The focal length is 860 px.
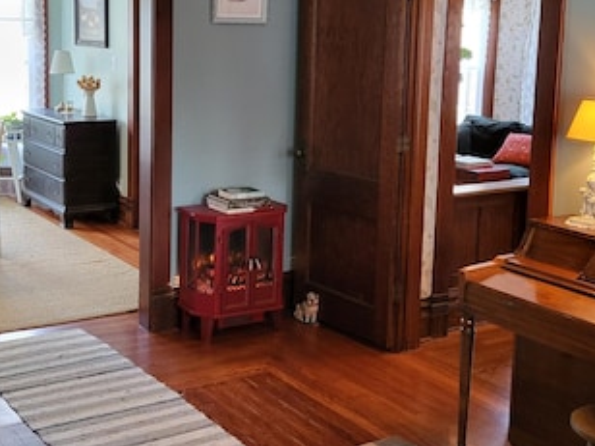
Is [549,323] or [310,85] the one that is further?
[310,85]

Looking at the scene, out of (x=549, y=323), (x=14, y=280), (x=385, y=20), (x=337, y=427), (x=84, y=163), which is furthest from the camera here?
(x=84, y=163)

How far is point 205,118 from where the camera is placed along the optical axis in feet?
16.0

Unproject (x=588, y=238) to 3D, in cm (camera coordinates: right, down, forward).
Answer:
(110, 5, 338)

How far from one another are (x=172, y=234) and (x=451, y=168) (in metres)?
1.60

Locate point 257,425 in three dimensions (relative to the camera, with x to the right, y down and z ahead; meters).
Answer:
(-0.18, 0.87, 3.78)

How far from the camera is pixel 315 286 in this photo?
5.19m

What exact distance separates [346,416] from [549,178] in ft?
4.49

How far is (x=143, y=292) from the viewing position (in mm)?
4892

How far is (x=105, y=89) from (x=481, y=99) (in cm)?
358

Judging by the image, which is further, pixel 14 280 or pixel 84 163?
pixel 84 163

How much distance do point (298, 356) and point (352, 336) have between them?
1.47 feet

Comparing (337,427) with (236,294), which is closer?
(337,427)

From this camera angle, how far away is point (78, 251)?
6310 mm

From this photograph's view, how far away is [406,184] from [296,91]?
3.27 feet

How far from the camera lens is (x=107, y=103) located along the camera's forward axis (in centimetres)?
732

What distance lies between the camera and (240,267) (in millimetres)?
4801

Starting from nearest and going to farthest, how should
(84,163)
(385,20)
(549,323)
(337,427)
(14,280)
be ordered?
(549,323) → (337,427) → (385,20) → (14,280) → (84,163)

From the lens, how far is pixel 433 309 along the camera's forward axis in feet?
16.3

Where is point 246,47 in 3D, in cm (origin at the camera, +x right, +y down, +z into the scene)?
(-30, -102, 493)

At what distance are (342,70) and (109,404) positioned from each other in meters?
2.20

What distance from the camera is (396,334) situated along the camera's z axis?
475cm

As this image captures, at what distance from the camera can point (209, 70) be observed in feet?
15.8
